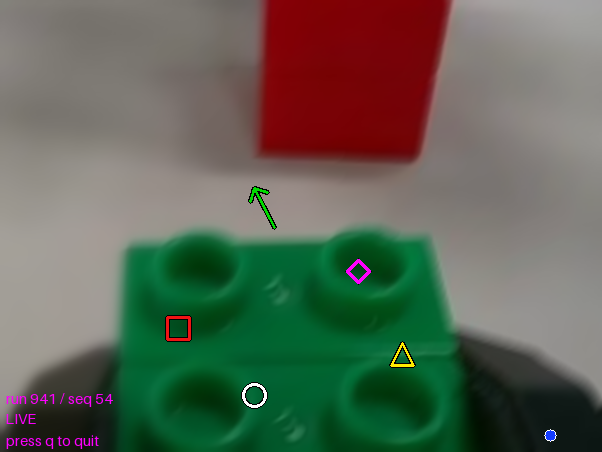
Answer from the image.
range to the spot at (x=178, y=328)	87 mm
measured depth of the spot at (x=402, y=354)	86 mm
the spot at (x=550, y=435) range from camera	72 mm
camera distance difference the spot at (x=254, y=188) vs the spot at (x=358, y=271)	85 mm
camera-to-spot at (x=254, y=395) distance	76 mm
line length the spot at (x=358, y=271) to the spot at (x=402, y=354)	12 mm
